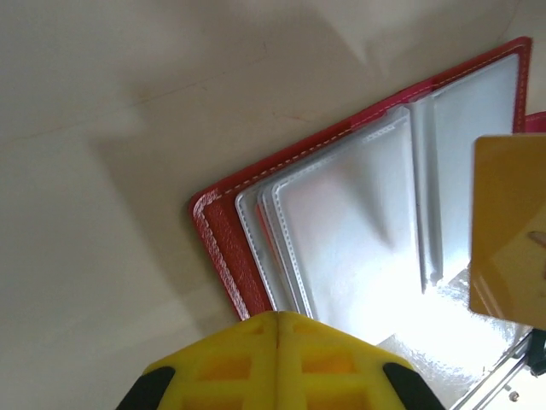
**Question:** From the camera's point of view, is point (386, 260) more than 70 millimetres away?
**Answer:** Yes

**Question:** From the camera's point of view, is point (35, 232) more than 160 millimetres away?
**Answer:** No

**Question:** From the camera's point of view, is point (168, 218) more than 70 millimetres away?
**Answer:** Yes

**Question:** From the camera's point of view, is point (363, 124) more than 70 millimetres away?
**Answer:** Yes

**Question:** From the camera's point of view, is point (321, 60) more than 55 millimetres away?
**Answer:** Yes

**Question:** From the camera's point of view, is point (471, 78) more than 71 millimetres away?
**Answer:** Yes

